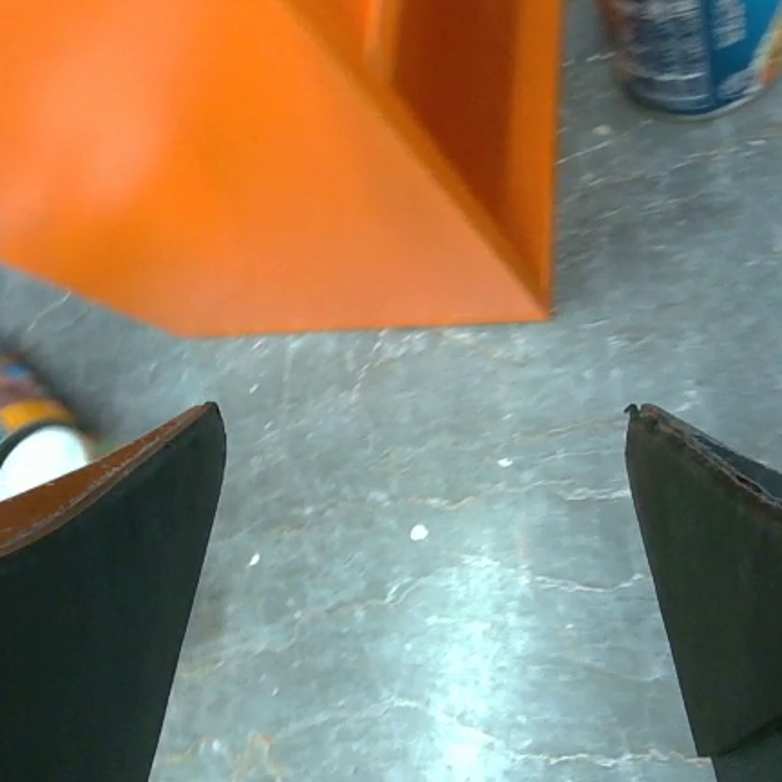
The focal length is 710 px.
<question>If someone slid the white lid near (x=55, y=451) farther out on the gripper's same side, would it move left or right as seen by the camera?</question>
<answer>left</answer>
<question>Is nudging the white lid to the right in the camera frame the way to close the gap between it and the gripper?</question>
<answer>yes</answer>
